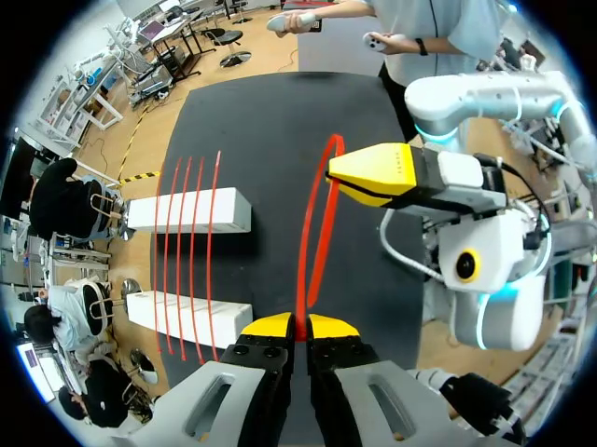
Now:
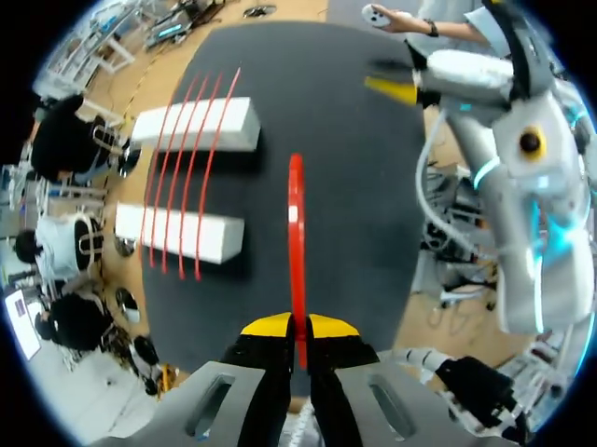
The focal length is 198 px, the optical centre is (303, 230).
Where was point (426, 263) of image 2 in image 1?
[435, 291]
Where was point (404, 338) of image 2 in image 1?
[426, 365]
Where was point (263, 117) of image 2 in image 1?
[252, 196]
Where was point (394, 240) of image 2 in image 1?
[397, 296]
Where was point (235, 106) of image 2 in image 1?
[222, 194]
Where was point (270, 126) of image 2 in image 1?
[261, 203]
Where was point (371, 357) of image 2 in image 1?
on the gripper
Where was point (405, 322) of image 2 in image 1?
[424, 350]
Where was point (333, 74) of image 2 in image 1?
[314, 134]
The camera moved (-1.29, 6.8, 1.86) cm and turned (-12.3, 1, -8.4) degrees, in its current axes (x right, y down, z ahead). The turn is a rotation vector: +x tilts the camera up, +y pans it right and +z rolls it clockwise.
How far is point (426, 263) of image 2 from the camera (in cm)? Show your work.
Same point in image 1: (435, 291)
Lens distortion: too large to triangulate
Depth ≈ 103.6 cm
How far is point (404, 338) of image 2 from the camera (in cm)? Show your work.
Same point in image 1: (426, 365)
Lens distortion: too large to triangulate
Depth ≈ 123.1 cm
